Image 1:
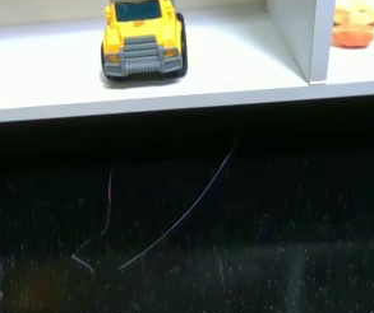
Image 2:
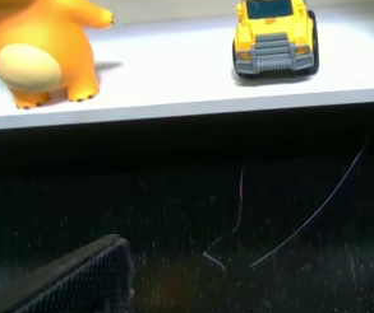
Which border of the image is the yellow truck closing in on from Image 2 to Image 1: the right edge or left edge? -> Left edge.
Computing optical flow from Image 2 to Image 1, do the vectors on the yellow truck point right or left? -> Left.
